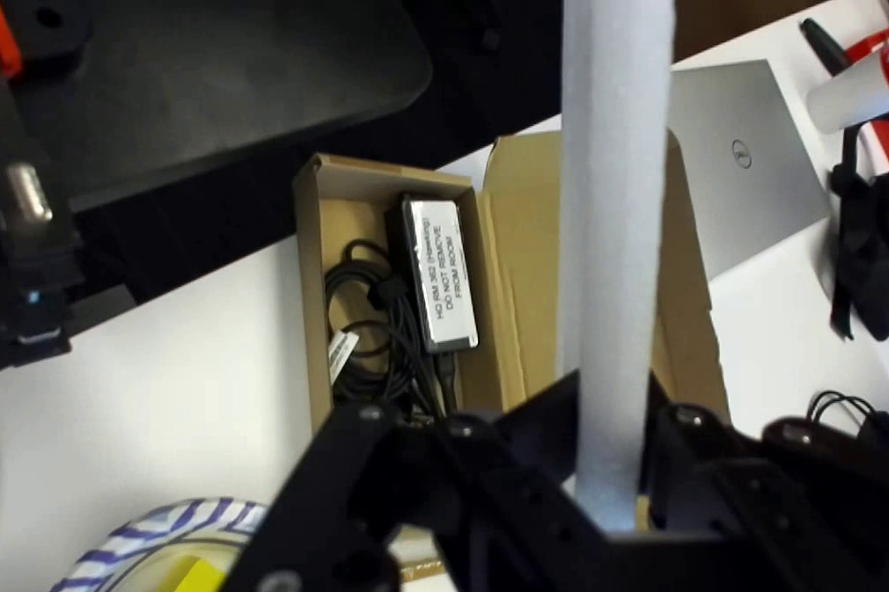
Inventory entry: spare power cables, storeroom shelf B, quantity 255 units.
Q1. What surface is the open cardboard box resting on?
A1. A white tabletop

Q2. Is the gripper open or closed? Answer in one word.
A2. Closed

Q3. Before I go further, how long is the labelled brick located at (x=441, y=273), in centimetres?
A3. 10.7 cm.

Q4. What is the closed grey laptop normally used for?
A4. It is normally used for computing tasks such as writing, browsing and running programs.

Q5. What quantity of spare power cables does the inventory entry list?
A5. The entry lists 255 units of spare power cables.

